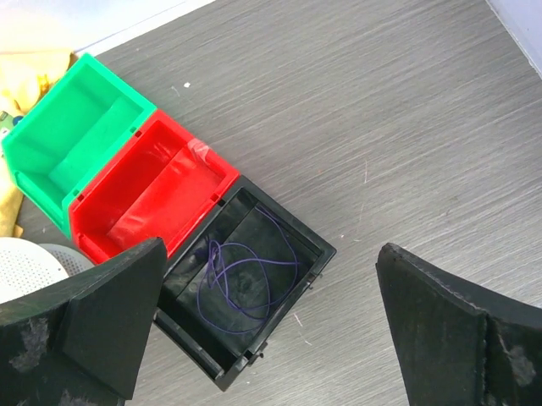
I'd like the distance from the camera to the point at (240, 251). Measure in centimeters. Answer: Approx. 42.5 centimeters.
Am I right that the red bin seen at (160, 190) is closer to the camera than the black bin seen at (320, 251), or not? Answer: Nope.
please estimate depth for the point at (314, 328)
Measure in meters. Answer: Approx. 0.398 meters.
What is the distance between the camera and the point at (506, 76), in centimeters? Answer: Approx. 43.5 centimeters.
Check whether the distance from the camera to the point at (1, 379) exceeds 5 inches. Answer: Nope.
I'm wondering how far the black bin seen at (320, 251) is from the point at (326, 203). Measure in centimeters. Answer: Approx. 10.0 centimeters.
